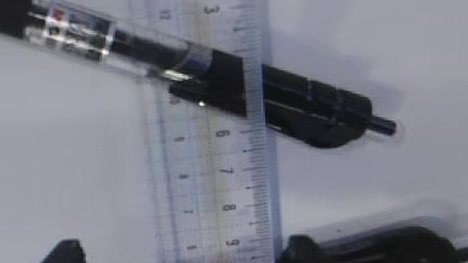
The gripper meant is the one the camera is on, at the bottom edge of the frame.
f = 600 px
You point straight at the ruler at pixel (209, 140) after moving 0.008 m right and 0.007 m up.
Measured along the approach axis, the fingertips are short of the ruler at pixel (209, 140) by 0.039 m.
